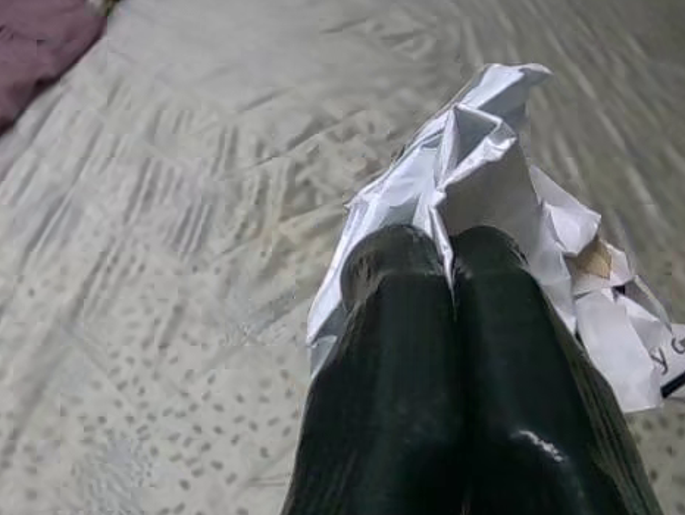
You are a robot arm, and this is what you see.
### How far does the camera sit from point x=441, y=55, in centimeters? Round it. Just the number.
84

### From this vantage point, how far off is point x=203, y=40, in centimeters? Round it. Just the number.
85

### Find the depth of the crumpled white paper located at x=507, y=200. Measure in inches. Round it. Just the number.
5

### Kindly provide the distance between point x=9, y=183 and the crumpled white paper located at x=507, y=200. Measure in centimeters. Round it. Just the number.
64

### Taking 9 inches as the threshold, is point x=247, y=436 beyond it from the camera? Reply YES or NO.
YES

